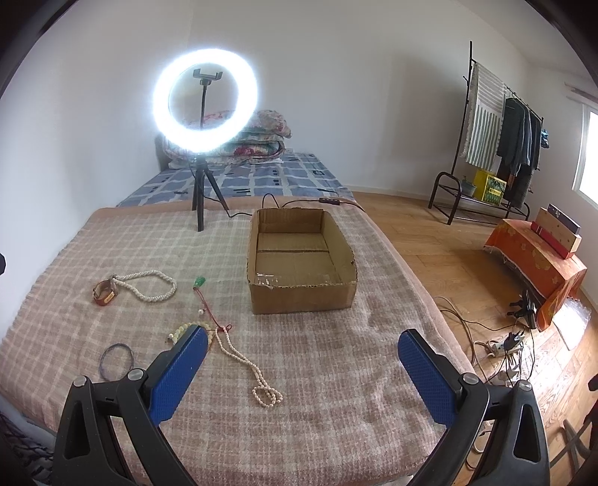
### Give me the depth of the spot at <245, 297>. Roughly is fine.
That's 38 centimeters.

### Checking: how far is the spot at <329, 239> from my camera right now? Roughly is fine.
It's 51 centimeters away.

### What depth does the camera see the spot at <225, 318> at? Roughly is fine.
About 34 centimeters from the camera.

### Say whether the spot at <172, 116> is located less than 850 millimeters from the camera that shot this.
Yes

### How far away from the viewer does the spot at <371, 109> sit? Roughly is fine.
It's roughly 151 centimeters from the lens.

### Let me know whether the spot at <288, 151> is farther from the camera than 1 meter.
Yes

